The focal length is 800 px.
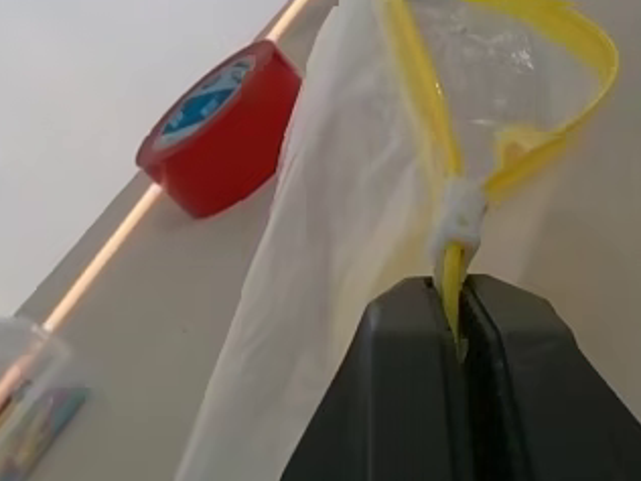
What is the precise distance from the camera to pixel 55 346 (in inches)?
15.31

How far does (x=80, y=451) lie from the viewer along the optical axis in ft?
1.156

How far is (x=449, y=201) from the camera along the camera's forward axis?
99 mm

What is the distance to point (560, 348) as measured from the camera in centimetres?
7.4

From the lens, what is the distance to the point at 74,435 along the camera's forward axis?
1.205 feet

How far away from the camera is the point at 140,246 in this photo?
1.657 feet

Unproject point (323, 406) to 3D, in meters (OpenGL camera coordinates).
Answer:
(0.000, -0.015, -0.073)

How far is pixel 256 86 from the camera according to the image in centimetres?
44.3

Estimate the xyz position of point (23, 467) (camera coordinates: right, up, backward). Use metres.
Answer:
(-0.134, -0.103, -0.368)

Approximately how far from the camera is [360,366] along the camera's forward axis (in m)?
0.074

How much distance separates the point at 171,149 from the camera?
1.473 feet

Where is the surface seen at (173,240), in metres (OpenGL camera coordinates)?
(-0.085, 0.000, -0.474)
